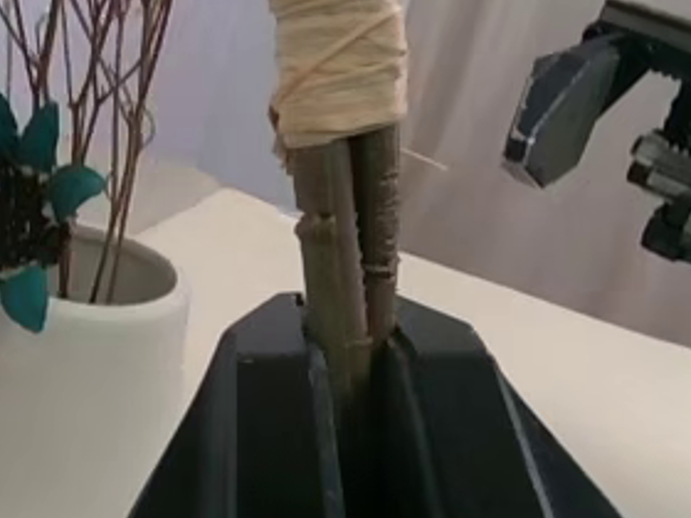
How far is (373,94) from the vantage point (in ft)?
0.25

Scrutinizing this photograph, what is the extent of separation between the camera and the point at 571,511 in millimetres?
67

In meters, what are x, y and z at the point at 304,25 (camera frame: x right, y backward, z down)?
(-0.003, -0.076, -0.018)

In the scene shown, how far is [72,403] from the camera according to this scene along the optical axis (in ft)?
0.66

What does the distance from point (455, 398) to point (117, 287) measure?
170mm

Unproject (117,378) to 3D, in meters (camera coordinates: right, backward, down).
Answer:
(-0.049, -0.205, 0.026)

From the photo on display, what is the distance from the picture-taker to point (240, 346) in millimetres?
79

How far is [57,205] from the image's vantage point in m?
0.18

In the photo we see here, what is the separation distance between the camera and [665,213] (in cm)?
24.3

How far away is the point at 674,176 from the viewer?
24.1 centimetres

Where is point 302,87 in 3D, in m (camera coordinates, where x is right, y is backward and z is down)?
(-0.004, -0.076, -0.013)

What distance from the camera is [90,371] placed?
0.657 ft

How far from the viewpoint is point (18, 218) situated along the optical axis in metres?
0.18
